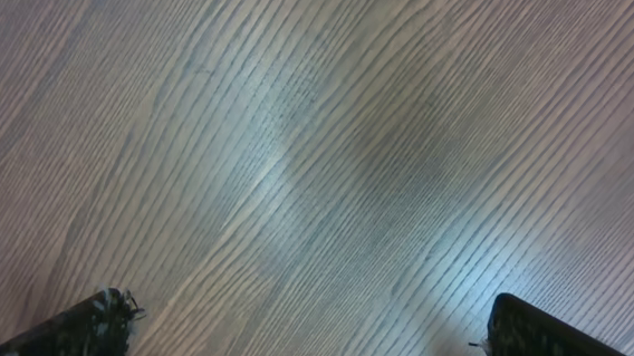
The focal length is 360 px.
From this vantage point, how far off is the point at (x=587, y=313)? Answer in a sentence. Answer: The estimated depth of the point at (x=587, y=313) from the camera is 0.350 m.
Does the point at (x=64, y=249) fall at a range of less than 0.21 m from the camera? Answer: no
What's the camera's distance to the point at (x=567, y=57)? Answer in a sentence. Answer: The camera sees the point at (x=567, y=57) at a depth of 0.311 m.
